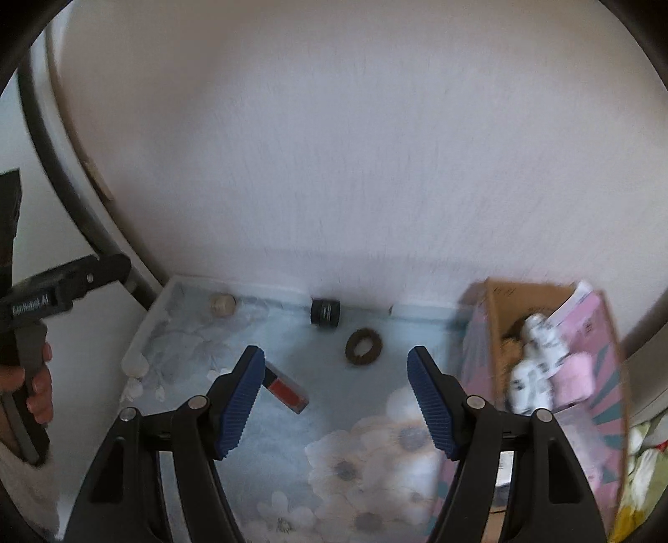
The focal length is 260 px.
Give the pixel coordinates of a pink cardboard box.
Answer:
(585, 376)

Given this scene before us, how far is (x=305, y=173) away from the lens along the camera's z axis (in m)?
0.194

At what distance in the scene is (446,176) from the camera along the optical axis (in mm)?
168

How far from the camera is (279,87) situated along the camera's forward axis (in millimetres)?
139

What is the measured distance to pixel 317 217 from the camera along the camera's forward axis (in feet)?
0.741

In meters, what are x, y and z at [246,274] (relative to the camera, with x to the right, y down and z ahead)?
(-0.110, -0.010, 0.313)

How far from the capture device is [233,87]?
140 mm

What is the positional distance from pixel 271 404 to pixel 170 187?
26.5 centimetres

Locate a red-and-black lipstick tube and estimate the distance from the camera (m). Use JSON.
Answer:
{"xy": [286, 386], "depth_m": 0.256}

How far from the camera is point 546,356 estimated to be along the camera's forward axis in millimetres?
166

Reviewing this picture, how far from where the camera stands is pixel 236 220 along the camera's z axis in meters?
0.247

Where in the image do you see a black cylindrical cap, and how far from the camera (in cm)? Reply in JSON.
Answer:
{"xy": [326, 311], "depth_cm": 29.9}

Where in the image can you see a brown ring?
[363,347]

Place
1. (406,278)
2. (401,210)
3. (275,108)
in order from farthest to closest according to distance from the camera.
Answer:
(406,278), (401,210), (275,108)

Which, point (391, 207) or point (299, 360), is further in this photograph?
point (299, 360)

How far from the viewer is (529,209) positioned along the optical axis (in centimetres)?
16.5

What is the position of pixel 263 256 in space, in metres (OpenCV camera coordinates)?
(-0.079, -0.029, 0.281)

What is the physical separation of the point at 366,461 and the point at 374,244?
212 millimetres

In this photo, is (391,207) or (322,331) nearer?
(391,207)

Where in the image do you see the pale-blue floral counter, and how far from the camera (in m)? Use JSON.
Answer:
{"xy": [334, 480], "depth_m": 0.194}

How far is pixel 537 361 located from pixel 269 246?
0.948 ft

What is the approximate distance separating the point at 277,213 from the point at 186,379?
0.832 feet
